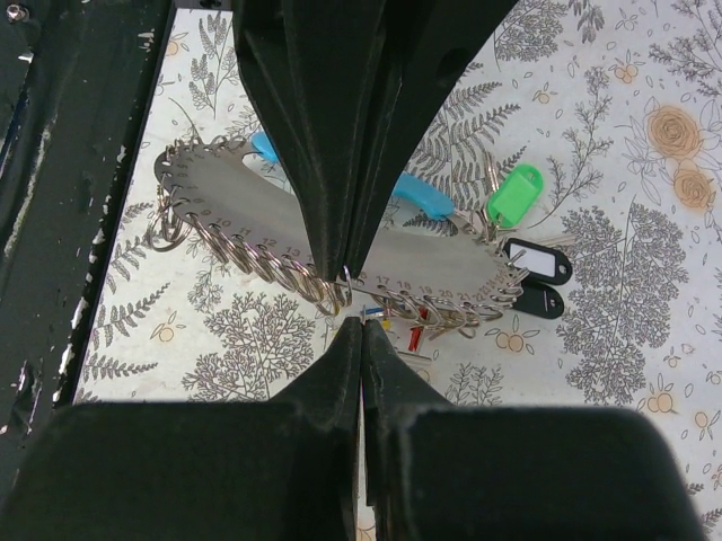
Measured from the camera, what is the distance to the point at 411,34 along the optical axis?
0.298 feet

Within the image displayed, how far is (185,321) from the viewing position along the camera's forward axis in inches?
9.24

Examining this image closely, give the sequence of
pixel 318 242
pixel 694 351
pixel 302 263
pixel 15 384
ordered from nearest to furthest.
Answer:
pixel 318 242 < pixel 302 263 < pixel 15 384 < pixel 694 351

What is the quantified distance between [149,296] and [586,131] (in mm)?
285

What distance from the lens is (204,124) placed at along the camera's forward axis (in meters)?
0.259

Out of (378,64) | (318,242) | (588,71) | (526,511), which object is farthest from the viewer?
(588,71)

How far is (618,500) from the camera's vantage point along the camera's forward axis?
0.030m

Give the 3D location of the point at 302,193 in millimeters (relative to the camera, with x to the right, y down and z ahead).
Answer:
(-20, -27, 145)

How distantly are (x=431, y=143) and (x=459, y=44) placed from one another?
0.598 ft

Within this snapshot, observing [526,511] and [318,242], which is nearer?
[526,511]

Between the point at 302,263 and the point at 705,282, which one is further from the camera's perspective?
the point at 705,282

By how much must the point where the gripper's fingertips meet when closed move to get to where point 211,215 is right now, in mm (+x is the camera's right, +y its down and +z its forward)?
(-57, -41, 15)

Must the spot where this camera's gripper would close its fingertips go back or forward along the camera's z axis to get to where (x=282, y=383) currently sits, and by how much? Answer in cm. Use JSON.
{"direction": "forward", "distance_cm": 8.5}

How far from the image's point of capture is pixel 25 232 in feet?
0.768

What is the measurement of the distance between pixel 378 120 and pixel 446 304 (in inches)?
3.41

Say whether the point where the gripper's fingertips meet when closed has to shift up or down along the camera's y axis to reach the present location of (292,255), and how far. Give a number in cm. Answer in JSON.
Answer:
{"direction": "up", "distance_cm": 2.6}

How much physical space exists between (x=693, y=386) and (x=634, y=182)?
5.12 inches

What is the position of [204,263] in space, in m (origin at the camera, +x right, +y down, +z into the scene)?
(-0.088, -0.007, 0.242)

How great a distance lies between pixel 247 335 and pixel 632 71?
30.8 centimetres

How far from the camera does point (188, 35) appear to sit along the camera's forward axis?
0.269 meters

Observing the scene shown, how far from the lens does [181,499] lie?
0.098 ft

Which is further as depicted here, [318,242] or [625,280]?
[625,280]

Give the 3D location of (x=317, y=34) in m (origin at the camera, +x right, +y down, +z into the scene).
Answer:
(-0.009, -0.046, 0.083)

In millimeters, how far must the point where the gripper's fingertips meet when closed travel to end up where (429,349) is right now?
106

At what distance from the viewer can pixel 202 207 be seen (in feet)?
0.548

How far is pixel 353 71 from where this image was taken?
0.093m

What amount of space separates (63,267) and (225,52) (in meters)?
0.157
